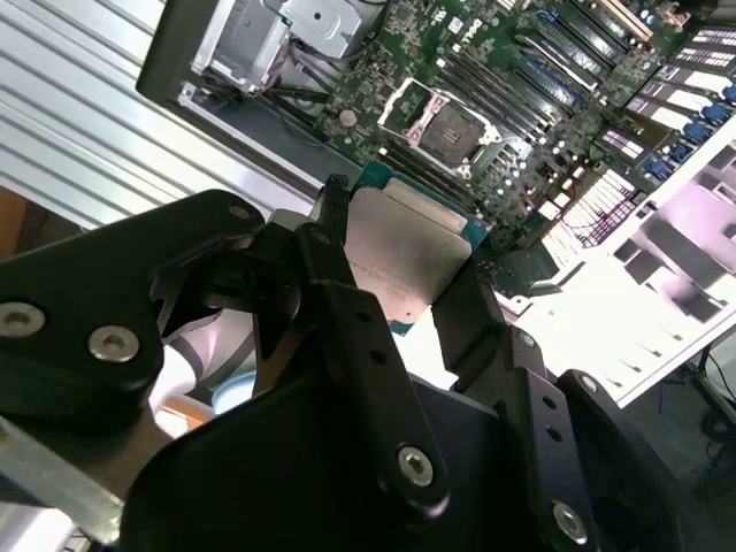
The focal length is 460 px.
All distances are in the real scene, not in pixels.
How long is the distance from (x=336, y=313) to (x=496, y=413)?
0.130ft

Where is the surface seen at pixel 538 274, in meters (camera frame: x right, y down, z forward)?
(0.192, 0.000, 0.507)

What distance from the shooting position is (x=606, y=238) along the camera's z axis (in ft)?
1.462

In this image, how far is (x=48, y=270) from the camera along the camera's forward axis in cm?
6.8

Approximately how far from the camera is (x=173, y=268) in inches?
3.26

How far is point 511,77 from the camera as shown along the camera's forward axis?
51.0 centimetres

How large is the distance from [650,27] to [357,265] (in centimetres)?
51.4

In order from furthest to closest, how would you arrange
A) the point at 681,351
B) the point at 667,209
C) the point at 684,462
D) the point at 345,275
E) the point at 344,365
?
the point at 684,462
the point at 681,351
the point at 667,209
the point at 345,275
the point at 344,365

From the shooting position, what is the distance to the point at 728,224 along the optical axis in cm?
59.7

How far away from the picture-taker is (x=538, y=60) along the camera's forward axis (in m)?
0.497

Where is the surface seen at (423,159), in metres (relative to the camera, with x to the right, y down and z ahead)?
(0.071, -0.141, 0.561)

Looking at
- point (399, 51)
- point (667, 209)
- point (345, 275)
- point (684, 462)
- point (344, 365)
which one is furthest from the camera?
point (684, 462)

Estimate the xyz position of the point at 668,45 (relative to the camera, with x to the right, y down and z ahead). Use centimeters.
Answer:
(32.6, -24.6, 48.6)

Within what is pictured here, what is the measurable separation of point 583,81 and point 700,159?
0.532 feet

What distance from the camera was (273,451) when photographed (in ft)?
0.210

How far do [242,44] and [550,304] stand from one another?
406 millimetres

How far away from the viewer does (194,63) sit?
37.9 cm

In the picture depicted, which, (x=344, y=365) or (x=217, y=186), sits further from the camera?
(x=217, y=186)

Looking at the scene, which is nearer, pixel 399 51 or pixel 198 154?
pixel 399 51

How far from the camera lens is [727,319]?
680 millimetres

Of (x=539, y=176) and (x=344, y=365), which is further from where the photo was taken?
(x=539, y=176)

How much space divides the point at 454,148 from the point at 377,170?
0.444 meters

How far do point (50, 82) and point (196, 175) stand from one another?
0.658ft
